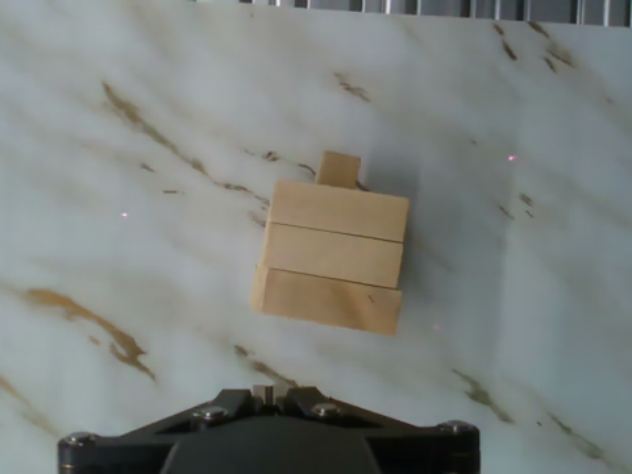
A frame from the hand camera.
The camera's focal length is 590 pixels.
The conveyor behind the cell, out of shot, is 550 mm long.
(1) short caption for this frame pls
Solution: Wooden blocks on a marble-look surface
(2) Tell me which of the point at (545, 298) and the point at (285, 225) sits nearer to the lens.
Solution: point at (285, 225)
(3) Let me know the depth of the point at (531, 357). Use m. Digits only.
Solution: 0.435
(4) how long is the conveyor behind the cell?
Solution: 550 mm
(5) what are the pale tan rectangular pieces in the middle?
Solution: They're wooden blocks, grouped in a stack.
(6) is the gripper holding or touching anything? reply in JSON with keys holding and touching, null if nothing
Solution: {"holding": null, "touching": null}
(7) What's the distance from my viewpoint to the point at (188, 142)? Use m. Digits only.
Solution: 0.418
